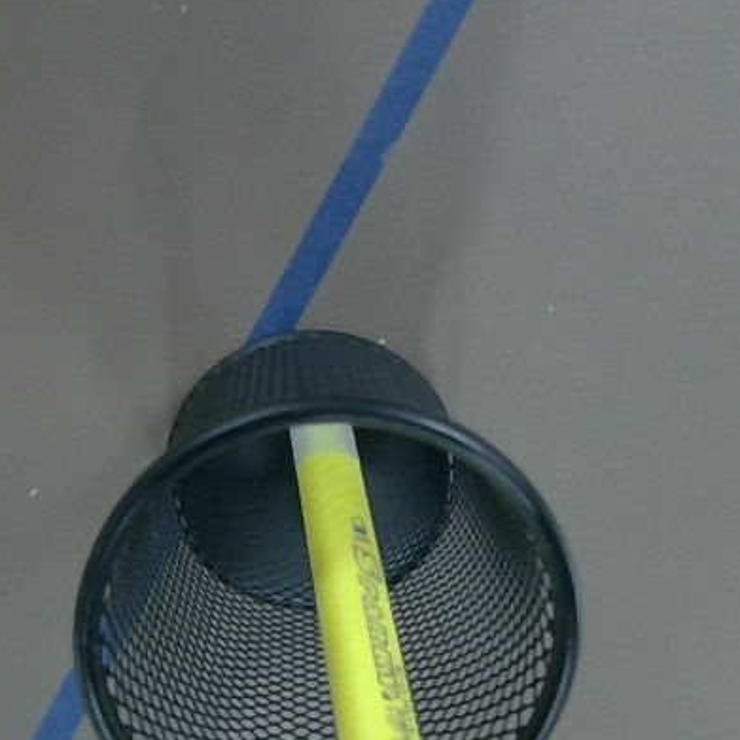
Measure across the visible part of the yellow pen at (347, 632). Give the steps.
Real size ≈ 1.4 cm
Edge pixels: (322, 637), (393, 625)
Size in pixels = √((393 - 322)² + (637 - 625)²) = 72 px
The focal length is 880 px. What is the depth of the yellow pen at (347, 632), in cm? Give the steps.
Depth = focal length · real size / size in pixels = 880 · 1.4 / 72 = 17.1 cm
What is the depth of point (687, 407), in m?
0.252
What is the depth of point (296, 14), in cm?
22.4
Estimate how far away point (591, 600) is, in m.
0.264
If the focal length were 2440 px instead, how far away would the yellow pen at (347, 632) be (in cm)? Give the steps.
Depth = focal length · real size / size in pixels = 2440 · 1.4 / 72 = 47.4 cm
